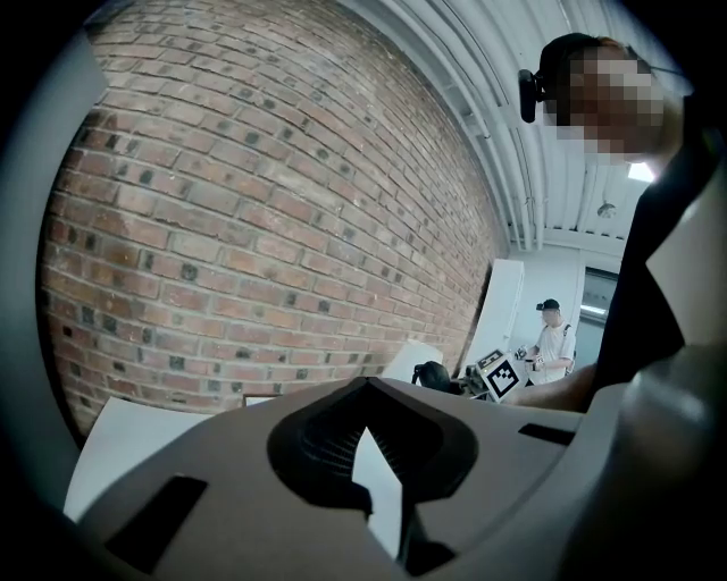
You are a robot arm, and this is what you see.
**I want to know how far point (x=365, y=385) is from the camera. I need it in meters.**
0.10

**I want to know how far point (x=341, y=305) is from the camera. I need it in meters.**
0.56

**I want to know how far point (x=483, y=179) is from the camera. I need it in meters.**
1.15

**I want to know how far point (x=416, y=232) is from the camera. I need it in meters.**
0.71

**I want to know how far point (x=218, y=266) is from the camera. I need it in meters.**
0.33

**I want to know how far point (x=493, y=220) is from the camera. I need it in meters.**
1.43

